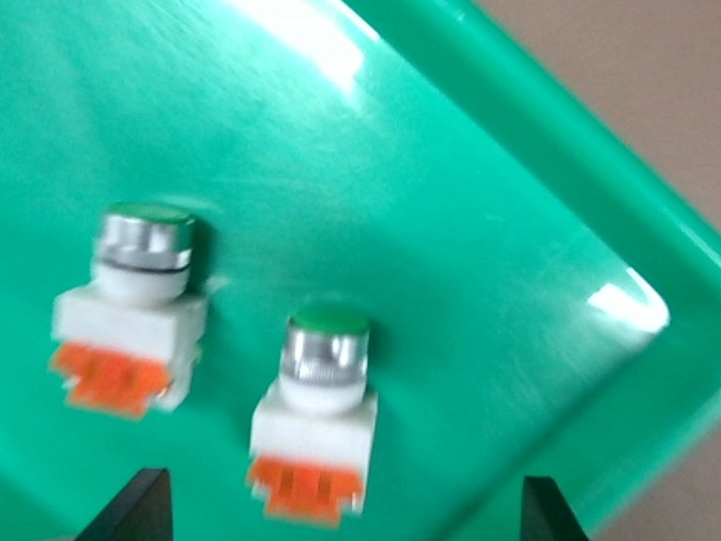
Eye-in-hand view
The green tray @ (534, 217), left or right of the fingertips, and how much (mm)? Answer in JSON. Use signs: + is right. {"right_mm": 59}
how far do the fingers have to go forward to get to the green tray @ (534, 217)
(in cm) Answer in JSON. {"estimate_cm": 3.8}
